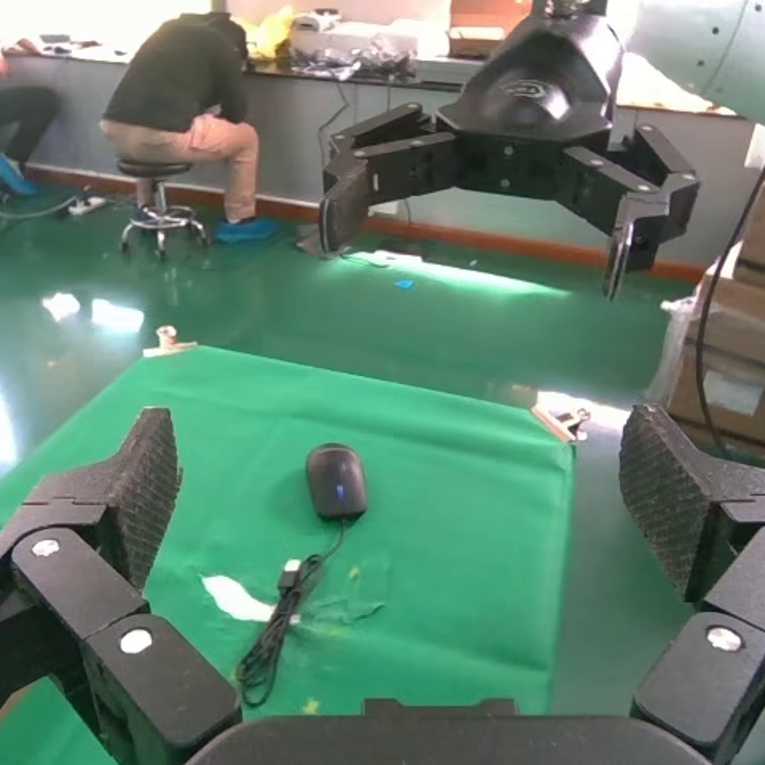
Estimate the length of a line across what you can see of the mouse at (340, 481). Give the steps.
Actual size ≈ 6.5 cm
Edges: (307, 487), (366, 477)
Size in pixels = √((366 − 307)² + (487 − 477)²) = 60 px
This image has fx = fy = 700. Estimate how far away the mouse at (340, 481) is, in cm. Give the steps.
Distance = focal length × actual size / size in pixels = 700 × 6.5 / 60 = 75.8 cm
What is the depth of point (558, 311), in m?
3.323
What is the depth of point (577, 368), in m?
2.881
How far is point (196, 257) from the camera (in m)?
3.893
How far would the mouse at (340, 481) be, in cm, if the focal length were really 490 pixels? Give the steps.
Distance = focal length × actual size / size in pixels = 490 × 6.5 / 60 = 53.1 cm
